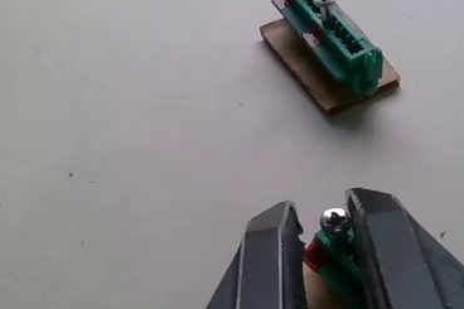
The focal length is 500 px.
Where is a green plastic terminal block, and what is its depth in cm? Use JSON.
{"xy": [342, 48], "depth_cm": 13.1}
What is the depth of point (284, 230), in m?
0.090
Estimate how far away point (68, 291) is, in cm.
11.6
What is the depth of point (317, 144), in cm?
13.5
